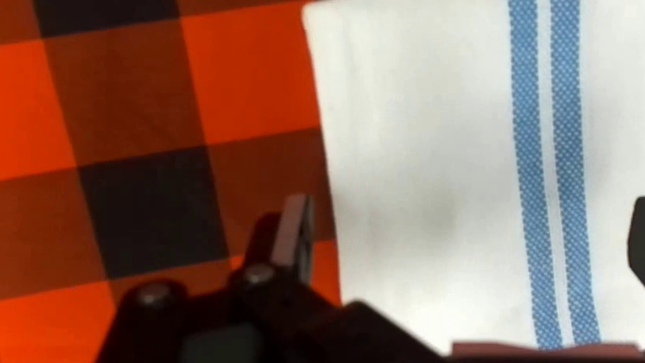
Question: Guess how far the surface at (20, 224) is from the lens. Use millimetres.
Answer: 196 millimetres

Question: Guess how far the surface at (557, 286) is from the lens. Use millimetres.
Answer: 208 millimetres

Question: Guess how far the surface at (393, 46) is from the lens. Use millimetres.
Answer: 180 millimetres

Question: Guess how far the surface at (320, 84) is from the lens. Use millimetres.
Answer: 184 millimetres

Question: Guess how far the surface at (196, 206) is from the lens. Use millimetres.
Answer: 197 millimetres

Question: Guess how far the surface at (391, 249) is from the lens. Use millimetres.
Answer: 202 millimetres

